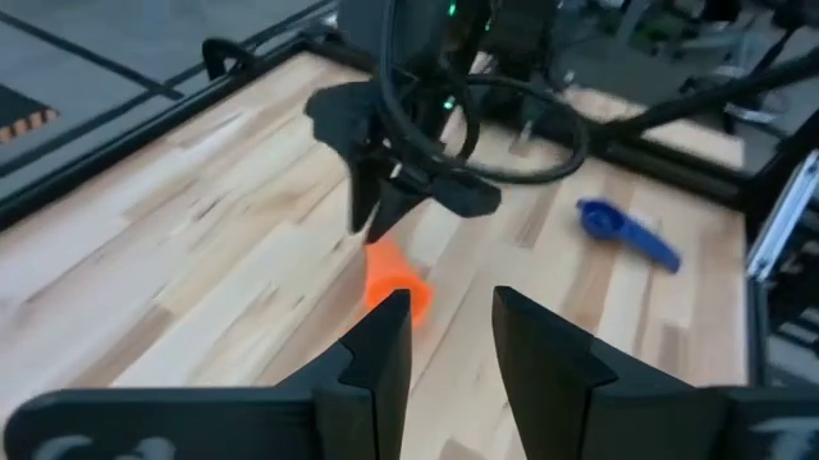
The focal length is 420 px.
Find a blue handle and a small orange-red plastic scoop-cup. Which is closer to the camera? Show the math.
Blue handle: at (607, 222), depth ≈ 49.0 cm
Small orange-red plastic scoop-cup: at (390, 274), depth ≈ 40.1 cm
Depths: 40.1 < 49.0
Closer: small orange-red plastic scoop-cup
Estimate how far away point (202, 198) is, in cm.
48.1
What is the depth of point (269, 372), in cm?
35.9
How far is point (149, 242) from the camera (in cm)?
43.4
